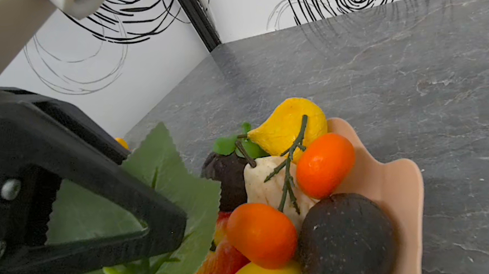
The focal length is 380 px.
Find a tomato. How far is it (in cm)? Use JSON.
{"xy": [327, 161], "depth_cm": 22.9}
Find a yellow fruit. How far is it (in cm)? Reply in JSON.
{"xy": [275, 136], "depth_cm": 28.7}
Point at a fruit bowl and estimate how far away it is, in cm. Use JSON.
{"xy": [390, 182], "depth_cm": 25.1}
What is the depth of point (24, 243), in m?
0.141
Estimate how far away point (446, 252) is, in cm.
25.5
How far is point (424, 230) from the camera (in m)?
0.276
